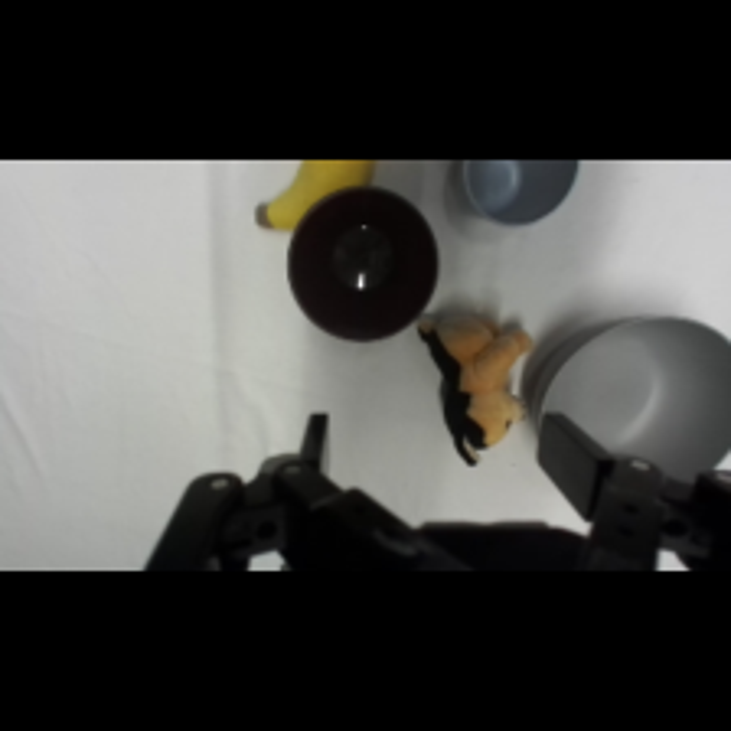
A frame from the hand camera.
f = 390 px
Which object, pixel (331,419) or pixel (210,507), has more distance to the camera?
pixel (331,419)
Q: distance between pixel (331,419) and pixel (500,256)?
approximately 228 mm
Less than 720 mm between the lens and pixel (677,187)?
yes
